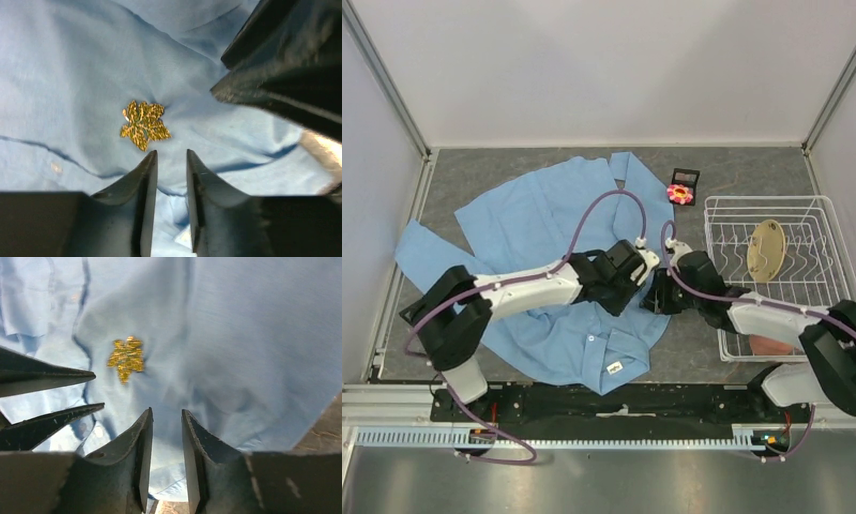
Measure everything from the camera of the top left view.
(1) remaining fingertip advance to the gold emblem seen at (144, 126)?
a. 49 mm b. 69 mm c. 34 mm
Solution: c
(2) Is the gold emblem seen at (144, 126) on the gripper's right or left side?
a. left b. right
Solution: a
